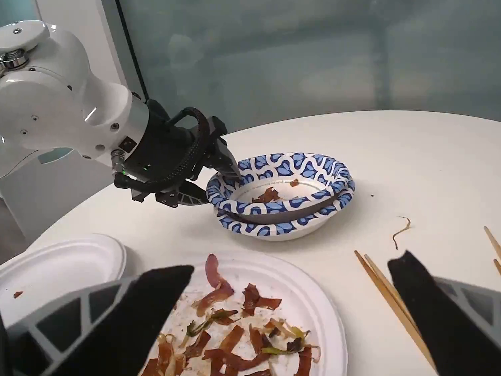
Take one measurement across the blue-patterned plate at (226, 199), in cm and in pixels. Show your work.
Actual span ≈ 18.2 cm
Edge pixels: (207, 192), (349, 174)
Span in the image = √((349 − 207)² + (192 − 174)²) = 143 px
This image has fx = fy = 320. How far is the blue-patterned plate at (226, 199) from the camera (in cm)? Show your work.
Depth = focal length × actual span / span in the image = 320 × 18.2 / 143 = 40.7 cm
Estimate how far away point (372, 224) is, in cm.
38.9
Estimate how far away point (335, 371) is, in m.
0.219
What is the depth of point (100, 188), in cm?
109.6
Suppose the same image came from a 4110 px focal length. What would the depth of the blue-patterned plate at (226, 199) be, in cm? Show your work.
Depth = focal length × actual span / span in the image = 4110 × 18.2 / 143 = 523.1 cm
